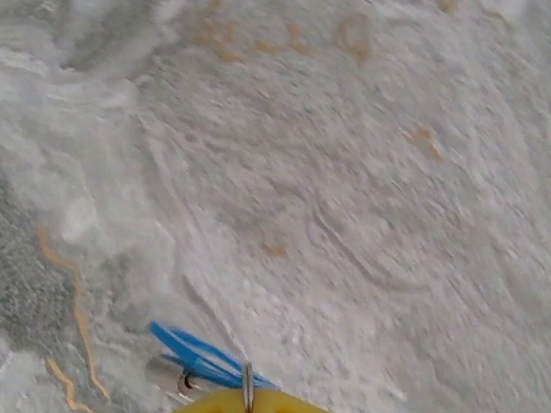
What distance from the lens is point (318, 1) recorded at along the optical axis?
0.174m

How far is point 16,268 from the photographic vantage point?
0.547 feet

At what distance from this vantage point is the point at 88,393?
170 millimetres

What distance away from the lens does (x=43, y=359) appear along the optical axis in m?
0.168

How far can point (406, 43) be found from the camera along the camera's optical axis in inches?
6.97

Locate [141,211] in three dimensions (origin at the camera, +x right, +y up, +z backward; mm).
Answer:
(-45, -2, -170)

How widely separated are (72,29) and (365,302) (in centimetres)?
13.4

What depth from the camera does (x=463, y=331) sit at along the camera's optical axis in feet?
0.599

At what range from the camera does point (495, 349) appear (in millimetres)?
184

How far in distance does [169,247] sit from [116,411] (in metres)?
0.060

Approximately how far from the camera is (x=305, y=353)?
177 mm

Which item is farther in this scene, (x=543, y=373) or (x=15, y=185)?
(x=543, y=373)

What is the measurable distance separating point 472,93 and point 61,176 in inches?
5.56

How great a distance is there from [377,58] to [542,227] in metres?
0.082

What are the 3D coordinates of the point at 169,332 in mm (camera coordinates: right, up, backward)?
(-36, -43, -172)

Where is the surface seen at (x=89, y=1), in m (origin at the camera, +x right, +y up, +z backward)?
(-0.061, 0.067, -0.166)

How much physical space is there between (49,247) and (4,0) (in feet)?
0.269

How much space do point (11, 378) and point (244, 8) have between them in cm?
14.8

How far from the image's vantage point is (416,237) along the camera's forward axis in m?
0.180
